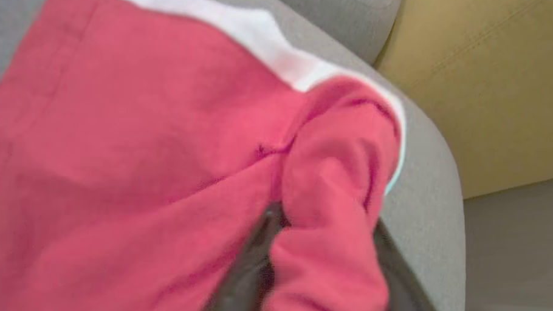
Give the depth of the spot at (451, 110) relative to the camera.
35.2 centimetres or so.
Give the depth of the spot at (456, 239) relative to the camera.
27.0 centimetres or so.
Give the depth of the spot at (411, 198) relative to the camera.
25.3 centimetres or so.
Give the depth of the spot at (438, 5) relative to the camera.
36.1 centimetres or so.
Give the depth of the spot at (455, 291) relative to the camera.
24.0 centimetres or so.
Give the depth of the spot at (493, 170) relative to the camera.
40.5 centimetres or so.
